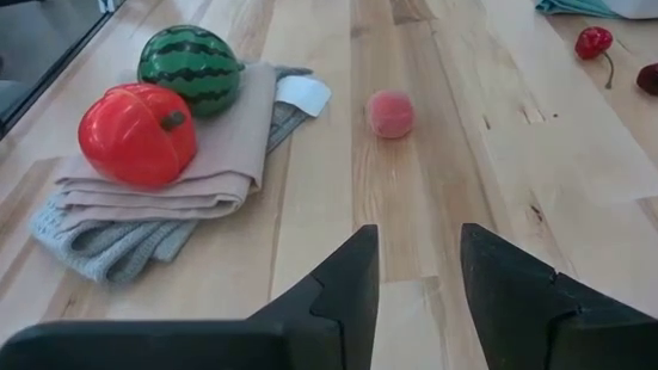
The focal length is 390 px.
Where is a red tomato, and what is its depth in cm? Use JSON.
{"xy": [136, 134], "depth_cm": 20.3}
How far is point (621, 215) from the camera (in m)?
0.201
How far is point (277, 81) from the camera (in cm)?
30.3
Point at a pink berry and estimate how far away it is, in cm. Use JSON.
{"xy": [391, 112], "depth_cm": 25.0}
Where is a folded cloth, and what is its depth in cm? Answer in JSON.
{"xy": [120, 228], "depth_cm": 22.2}
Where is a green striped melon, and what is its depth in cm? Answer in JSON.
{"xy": [191, 67], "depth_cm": 23.6}
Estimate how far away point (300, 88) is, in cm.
30.0
